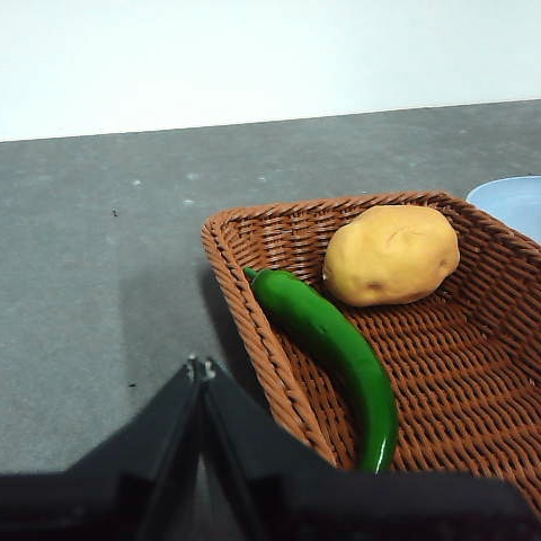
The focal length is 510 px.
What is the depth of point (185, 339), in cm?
33.8
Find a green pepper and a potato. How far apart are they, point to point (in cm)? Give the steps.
Green pepper: pixel (293, 304), depth ≈ 30.2 cm
Potato: pixel (396, 253), depth ≈ 30.7 cm
Gap in the image plane ≈ 6.9 cm
Depth gap = 30.7 - 30.2 = 0.5 cm
Distance = sqrt(gap in the image plane^2 + depth gap^2) = sqrt(6.9^2 + 0.5^2) = 6.9 cm
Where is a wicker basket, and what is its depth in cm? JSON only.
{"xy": [466, 352], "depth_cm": 30.4}
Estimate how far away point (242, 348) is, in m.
0.33
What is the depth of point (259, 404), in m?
0.28
